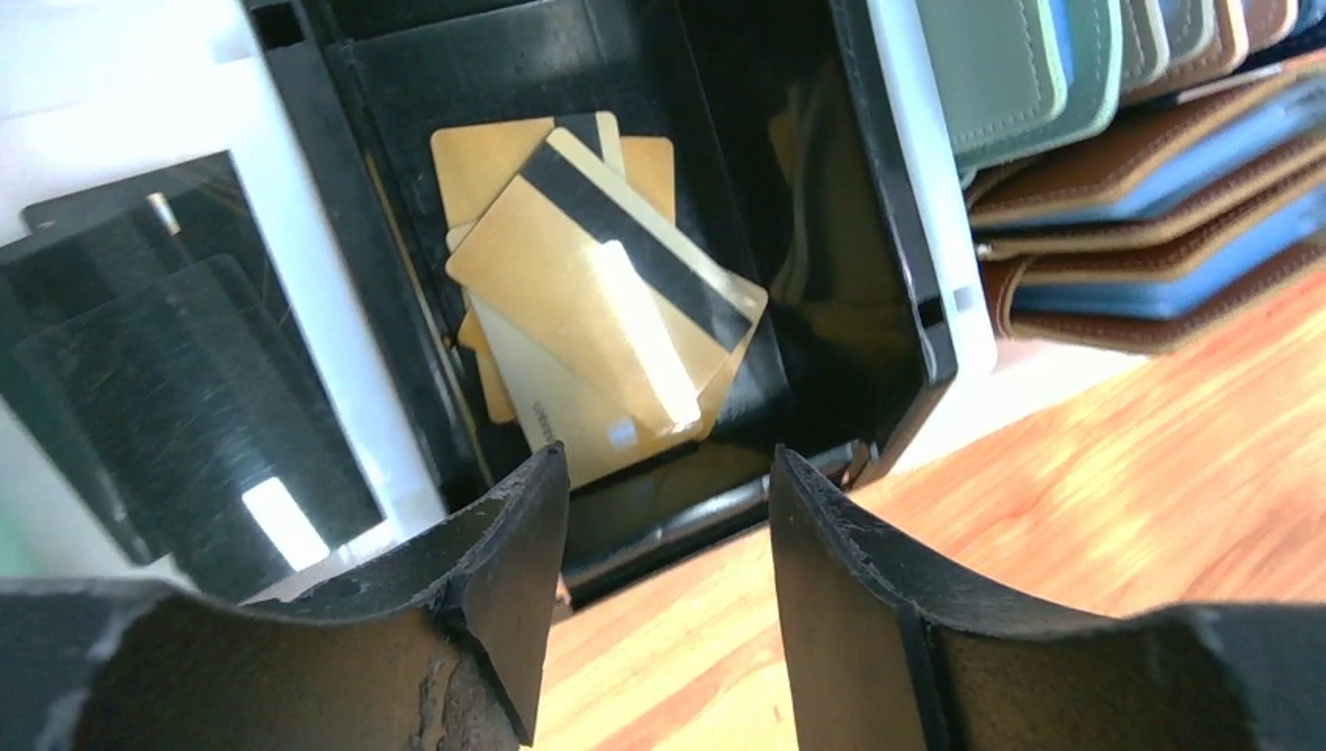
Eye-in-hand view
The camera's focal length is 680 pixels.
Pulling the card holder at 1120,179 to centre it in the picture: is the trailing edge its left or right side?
right
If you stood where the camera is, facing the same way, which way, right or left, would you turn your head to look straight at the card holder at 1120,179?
right
